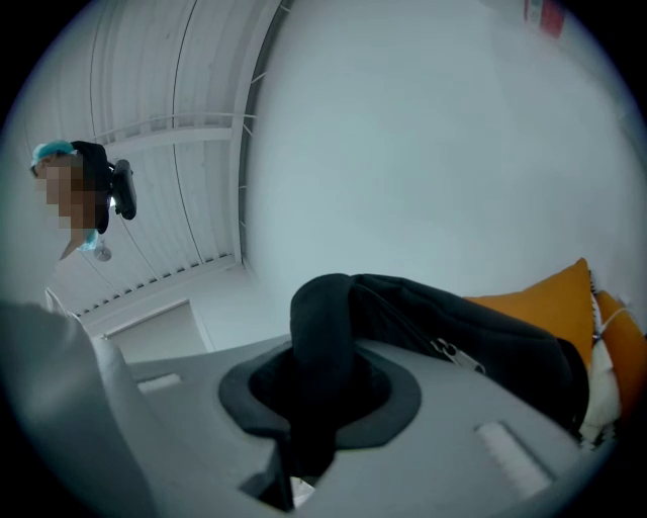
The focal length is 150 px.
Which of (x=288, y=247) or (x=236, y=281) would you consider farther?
(x=236, y=281)

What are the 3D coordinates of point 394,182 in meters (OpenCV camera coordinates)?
(0.257, -0.277, 0.499)

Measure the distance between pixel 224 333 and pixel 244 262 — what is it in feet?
3.703

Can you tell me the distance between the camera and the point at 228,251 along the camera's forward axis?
89.01 inches

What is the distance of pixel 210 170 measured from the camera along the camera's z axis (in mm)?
1238

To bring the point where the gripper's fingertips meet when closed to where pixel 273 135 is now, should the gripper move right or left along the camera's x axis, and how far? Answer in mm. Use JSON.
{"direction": "left", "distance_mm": 369}

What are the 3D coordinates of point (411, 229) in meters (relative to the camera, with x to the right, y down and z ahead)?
(0.319, -0.105, 0.510)

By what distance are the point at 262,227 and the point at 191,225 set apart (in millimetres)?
1004

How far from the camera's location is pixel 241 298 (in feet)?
6.634

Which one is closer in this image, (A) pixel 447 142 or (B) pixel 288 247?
(A) pixel 447 142

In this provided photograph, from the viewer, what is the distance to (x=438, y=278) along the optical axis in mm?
482

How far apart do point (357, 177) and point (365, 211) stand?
0.153m

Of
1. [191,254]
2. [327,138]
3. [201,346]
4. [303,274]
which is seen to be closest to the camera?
[327,138]

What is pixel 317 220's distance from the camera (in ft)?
2.829

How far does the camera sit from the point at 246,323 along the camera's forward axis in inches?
72.33

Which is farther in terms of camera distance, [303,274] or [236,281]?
[236,281]

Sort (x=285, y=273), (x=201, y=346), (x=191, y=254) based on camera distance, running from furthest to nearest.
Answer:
(x=191, y=254) > (x=201, y=346) > (x=285, y=273)

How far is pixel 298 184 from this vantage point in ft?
2.918

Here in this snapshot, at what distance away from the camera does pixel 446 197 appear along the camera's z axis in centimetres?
39.0

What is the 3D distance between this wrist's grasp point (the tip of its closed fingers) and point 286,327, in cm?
201.1

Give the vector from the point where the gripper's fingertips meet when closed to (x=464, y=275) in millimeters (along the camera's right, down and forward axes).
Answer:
(479, 7, 301)

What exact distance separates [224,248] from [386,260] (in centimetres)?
240.0

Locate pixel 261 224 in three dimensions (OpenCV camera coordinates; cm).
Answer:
(-65.1, -34.6, 147.4)

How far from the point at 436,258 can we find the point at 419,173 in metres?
0.300

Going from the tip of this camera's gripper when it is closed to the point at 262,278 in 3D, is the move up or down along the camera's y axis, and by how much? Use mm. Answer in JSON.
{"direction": "down", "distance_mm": 229}

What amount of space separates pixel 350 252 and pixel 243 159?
156.4 centimetres

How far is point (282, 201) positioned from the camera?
1073 millimetres
